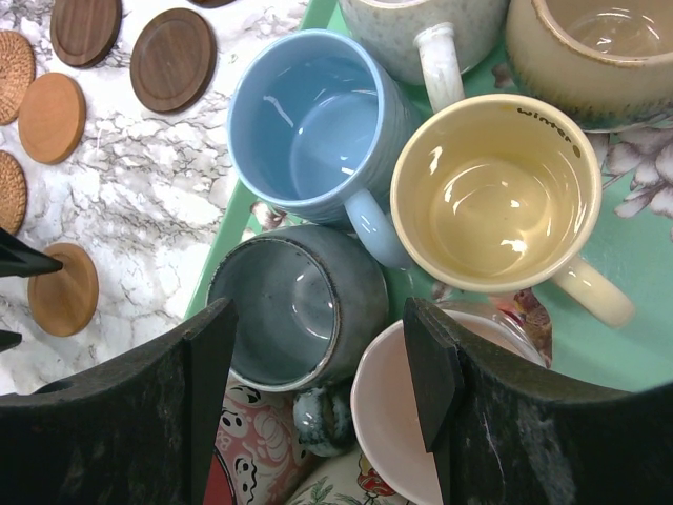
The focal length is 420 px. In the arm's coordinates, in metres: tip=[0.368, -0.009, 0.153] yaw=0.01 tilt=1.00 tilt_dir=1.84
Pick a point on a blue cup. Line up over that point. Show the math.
Blue cup: pixel (310, 126)
Going straight down, the gripper lands at: (378, 296)
Offset right in the image: about -0.058 m
Offset up in the image: about 0.116 m
Image right, in the arm's axes = (cos(yaw), sin(yaw)) = (cos(0.01), sin(0.01)) = (1.000, 0.010)
Image up, in the arm's axes = (-sin(yaw), cos(yaw)) = (-0.010, 1.000)
Move = offset right * image right + offset up * image up = -0.058 * (1.000, 0.010) + 0.116 * (-0.010, 1.000) = (-0.059, 0.115) m
New position = tip + move = (0.368, -0.009) + (-0.059, 0.115) = (0.309, 0.106) m
Length of the move = sqrt((-0.059)^2 + 0.115^2) = 0.129 m
Lined up already (within 0.02 m)? 0.129 >= 0.02, so no
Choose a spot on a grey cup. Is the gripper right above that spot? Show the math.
Grey cup: pixel (294, 300)
Going straight down, the gripper lands at: (378, 296)
Offset right in the image: about -0.073 m
Offset up in the image: about -0.004 m
Image right, in the arm's axes = (cos(yaw), sin(yaw)) = (cos(0.01), sin(0.01)) = (1.000, 0.010)
Image up, in the arm's axes = (-sin(yaw), cos(yaw)) = (-0.010, 1.000)
Move = offset right * image right + offset up * image up = -0.073 * (1.000, 0.010) + (-0.004) * (-0.010, 1.000) = (-0.073, -0.005) m
New position = tip + move = (0.368, -0.009) + (-0.073, -0.005) = (0.295, -0.014) m
Length of the move = sqrt((-0.073)^2 + (-0.005)^2) = 0.073 m
Lined up (within 0.02 m)? 0.073 >= 0.02, so no
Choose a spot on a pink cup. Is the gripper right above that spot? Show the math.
Pink cup: pixel (394, 421)
Going straight down, the gripper lands at: (378, 296)
Offset right in the image: about 0.011 m
Offset up in the image: about -0.060 m
Image right, in the arm's axes = (cos(yaw), sin(yaw)) = (cos(0.01), sin(0.01)) = (1.000, 0.010)
Image up, in the arm's axes = (-sin(yaw), cos(yaw)) = (-0.010, 1.000)
Move = offset right * image right + offset up * image up = 0.011 * (1.000, 0.010) + (-0.060) * (-0.010, 1.000) = (0.012, -0.060) m
New position = tip + move = (0.368, -0.009) + (0.012, -0.060) = (0.380, -0.069) m
Length of the move = sqrt(0.012^2 + (-0.060)^2) = 0.061 m
Lined up (within 0.02 m)? 0.061 >= 0.02, so no
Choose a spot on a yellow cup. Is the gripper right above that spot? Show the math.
Yellow cup: pixel (494, 195)
Going straight down, the gripper lands at: (378, 296)
Offset right in the image: about 0.061 m
Offset up in the image: about 0.059 m
Image right, in the arm's axes = (cos(yaw), sin(yaw)) = (cos(0.01), sin(0.01)) = (1.000, 0.010)
Image up, in the arm's axes = (-sin(yaw), cos(yaw)) = (-0.010, 1.000)
Move = offset right * image right + offset up * image up = 0.061 * (1.000, 0.010) + 0.059 * (-0.010, 1.000) = (0.060, 0.060) m
New position = tip + move = (0.368, -0.009) + (0.060, 0.060) = (0.428, 0.051) m
Length of the move = sqrt(0.060^2 + 0.060^2) = 0.085 m
Lined up (within 0.02 m)? 0.085 >= 0.02, so no
